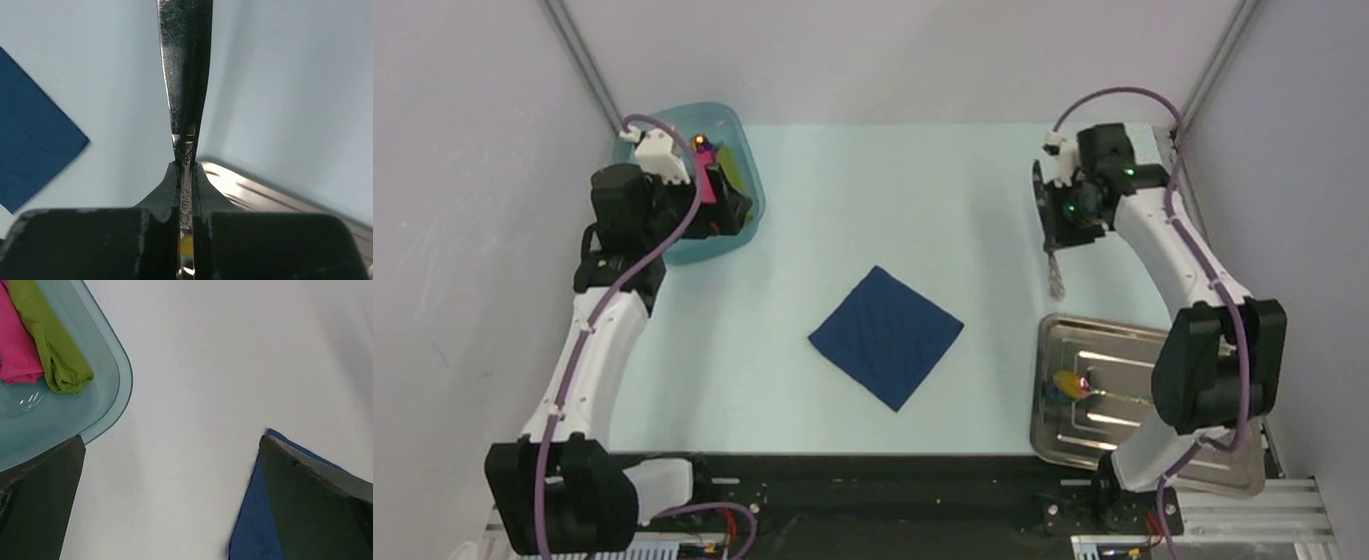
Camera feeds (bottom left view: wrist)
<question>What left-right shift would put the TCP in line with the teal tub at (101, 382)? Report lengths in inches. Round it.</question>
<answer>Left by 4 in.</answer>
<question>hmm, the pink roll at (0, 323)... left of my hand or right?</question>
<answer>Left.</answer>
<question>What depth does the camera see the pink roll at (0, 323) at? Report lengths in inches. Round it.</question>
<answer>About 14 in.</answer>
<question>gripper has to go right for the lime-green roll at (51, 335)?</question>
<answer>No.</answer>
